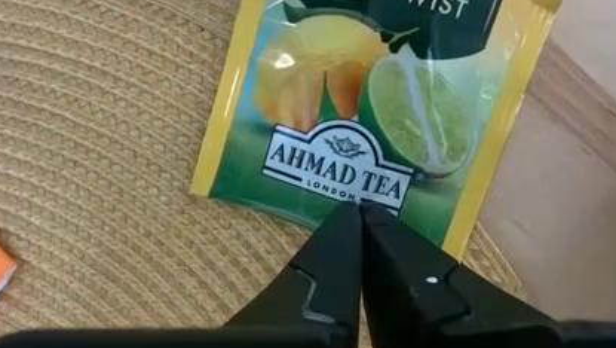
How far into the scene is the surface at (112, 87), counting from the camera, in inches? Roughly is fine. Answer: 5
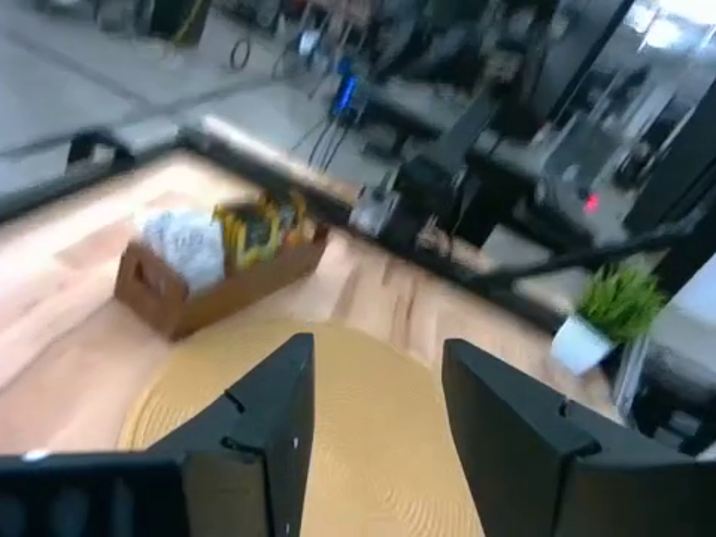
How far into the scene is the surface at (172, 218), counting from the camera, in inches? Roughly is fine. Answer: 16
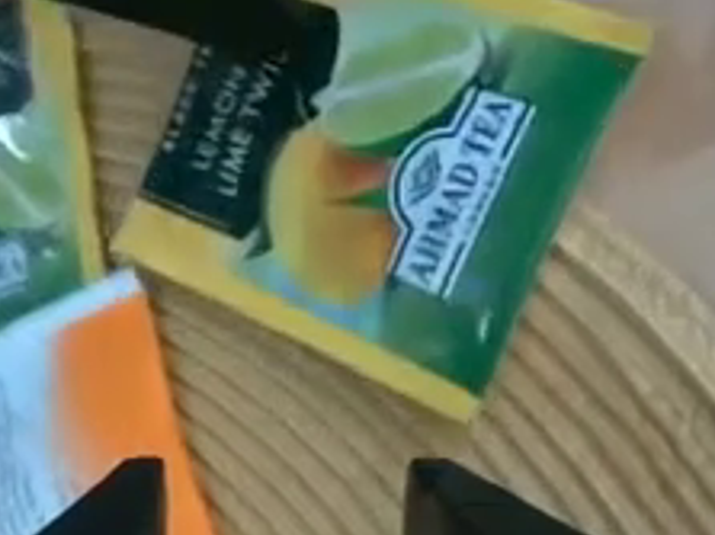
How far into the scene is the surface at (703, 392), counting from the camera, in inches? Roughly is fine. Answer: 6
